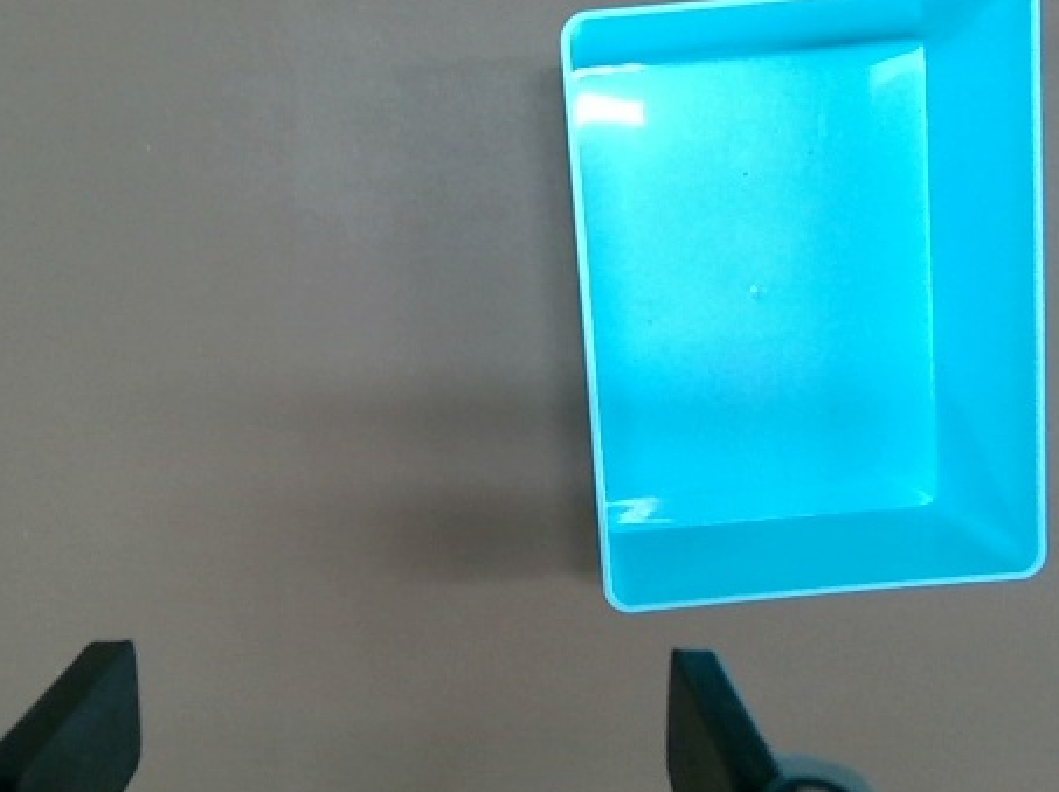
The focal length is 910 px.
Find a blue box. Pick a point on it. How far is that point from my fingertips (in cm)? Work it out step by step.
Where the fingertips would meet: pixel (411, 671), depth ≈ 16.4 cm
Blue box: pixel (805, 169), depth ≈ 56.0 cm
Forward = object depth - fingertip depth = 56.0 - 16.4 = 39.6 cm
Right of the fingertips ≈ 21.8 cm
Down from the fingertips ≈ -16.7 cm
Distance = sqrt(forward^2 + right^2 + down^2) = sqrt(39.6^2 + 21.8^2 + (-16.7)^2) = 48.2 cm
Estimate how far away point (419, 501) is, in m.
0.588
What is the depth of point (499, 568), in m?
0.592
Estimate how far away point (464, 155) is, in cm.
56.2
